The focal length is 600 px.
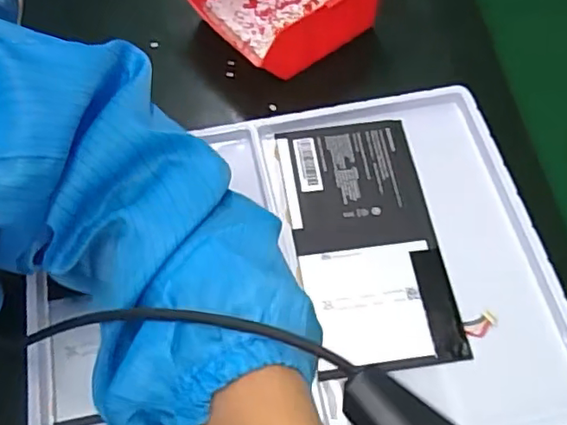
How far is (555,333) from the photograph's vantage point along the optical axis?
1.187 ft

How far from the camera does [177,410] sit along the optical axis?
9.61 inches

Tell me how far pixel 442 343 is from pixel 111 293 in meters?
0.20

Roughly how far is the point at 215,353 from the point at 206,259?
0.04m

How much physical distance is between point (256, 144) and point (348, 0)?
12.8 cm

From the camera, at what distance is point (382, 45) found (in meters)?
0.50

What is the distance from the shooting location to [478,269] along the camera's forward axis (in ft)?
1.25

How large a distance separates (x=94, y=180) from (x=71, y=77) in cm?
4.9

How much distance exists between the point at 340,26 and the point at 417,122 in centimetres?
9.9

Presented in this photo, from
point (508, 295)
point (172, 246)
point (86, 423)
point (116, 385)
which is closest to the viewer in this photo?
point (116, 385)

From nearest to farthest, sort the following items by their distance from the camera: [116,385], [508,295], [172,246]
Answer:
[116,385], [172,246], [508,295]

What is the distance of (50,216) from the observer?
0.27 m

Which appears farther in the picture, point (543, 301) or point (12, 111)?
point (543, 301)

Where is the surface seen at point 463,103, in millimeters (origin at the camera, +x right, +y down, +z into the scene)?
(129, -78, 438)

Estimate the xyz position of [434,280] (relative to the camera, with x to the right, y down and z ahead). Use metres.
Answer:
(0.094, 0.042, 0.380)

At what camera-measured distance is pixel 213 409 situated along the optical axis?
0.781ft

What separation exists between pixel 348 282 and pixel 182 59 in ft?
0.85

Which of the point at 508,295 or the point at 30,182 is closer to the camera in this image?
the point at 30,182

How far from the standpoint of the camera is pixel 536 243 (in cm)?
38.9

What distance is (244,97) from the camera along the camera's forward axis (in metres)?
0.49

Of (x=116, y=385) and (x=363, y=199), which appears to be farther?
(x=363, y=199)

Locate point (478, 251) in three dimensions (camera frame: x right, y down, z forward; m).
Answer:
(0.123, 0.025, 0.387)

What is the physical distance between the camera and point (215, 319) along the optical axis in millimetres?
248
